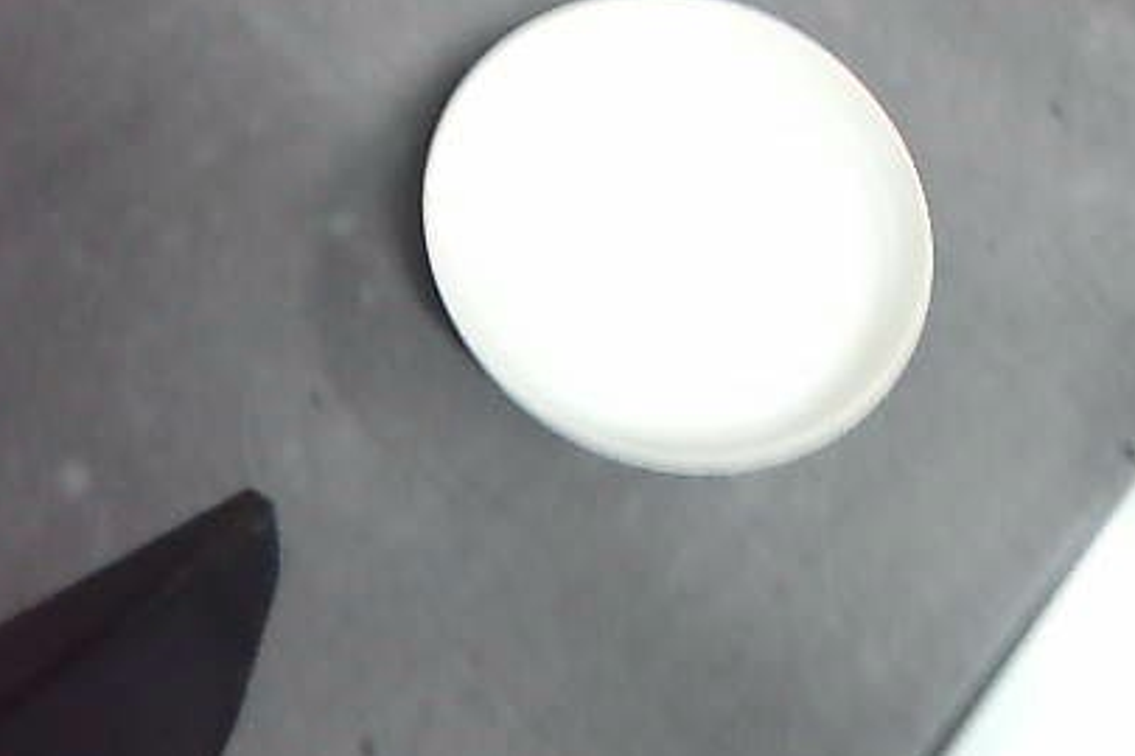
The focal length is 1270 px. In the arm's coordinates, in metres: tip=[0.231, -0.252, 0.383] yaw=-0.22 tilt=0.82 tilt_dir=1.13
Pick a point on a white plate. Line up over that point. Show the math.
White plate: pixel (679, 225)
Where the gripper would land: (529, 726)
Offset right in the picture: about 0.047 m
Offset up in the picture: about 0.189 m
Picture right, in the arm's axes = (cos(yaw), sin(yaw)) = (cos(-0.22), sin(-0.22)) = (0.976, -0.218)
Picture up, in the arm's axes = (-sin(yaw), cos(yaw)) = (0.218, 0.976)
Move = offset right * picture right + offset up * picture up = 0.047 * (0.976, -0.218) + 0.189 * (0.218, 0.976) = (0.087, 0.174) m
Target = tip + move = (0.231, -0.252) + (0.087, 0.174) = (0.318, -0.078) m
Length of the move = sqrt(0.087^2 + 0.174^2) = 0.195 m
Already lined up (within 0.02 m)? 0.195 >= 0.02, so no
